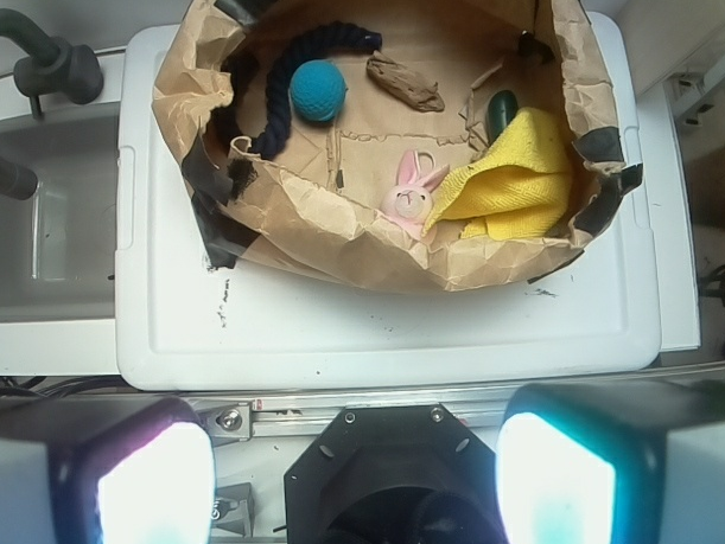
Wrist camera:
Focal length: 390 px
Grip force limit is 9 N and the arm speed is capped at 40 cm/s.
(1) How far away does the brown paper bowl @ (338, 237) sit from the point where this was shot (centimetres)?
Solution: The brown paper bowl @ (338, 237) is at a depth of 18.2 centimeters.
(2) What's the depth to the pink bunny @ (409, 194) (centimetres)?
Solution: Measured from the camera, the pink bunny @ (409, 194) is 26.8 centimeters away.
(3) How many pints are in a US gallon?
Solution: There are 8 pints in a US gallon.
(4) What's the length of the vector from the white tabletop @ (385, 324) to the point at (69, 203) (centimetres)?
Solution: The 3D distance between the white tabletop @ (385, 324) and the point at (69, 203) comes to 28.3 centimeters.
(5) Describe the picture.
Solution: An open brown paper bag on a white surface holds a blue ball, a dark rope, a pink bunny, a yellow cloth and a few other small items, with a gray sink to the left and gripper parts at the bottom.
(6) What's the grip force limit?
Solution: 9 N
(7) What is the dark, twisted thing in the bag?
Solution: A piece of rope
